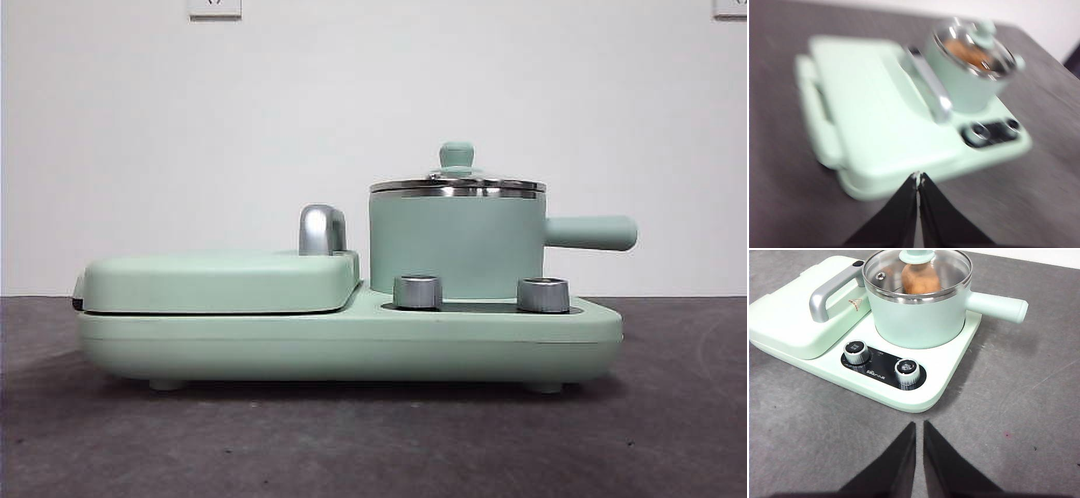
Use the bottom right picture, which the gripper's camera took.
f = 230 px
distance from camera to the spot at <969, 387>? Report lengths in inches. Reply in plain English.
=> Seen from the camera, the spot at <969, 387> lies at a depth of 14.7 inches.
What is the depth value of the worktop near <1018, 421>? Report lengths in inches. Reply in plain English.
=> The distance from the camera to the worktop near <1018, 421> is 13.1 inches.
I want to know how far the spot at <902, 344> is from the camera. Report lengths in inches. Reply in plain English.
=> The image puts the spot at <902, 344> at a depth of 14.0 inches.
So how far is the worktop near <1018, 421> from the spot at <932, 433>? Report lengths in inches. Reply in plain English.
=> The Euclidean distance from the worktop near <1018, 421> to the spot at <932, 433> measures 10.5 inches.
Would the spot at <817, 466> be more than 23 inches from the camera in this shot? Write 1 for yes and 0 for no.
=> 0
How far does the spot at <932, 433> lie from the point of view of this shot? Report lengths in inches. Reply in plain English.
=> Looking through the camera, the spot at <932, 433> is about 4.1 inches away.
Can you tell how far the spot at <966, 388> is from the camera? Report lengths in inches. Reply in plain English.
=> The depth of the spot at <966, 388> is 14.7 inches.
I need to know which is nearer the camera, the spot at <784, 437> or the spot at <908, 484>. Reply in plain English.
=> From the camera's viewpoint, the closer of the spot at <784, 437> and the spot at <908, 484> is the spot at <908, 484>.
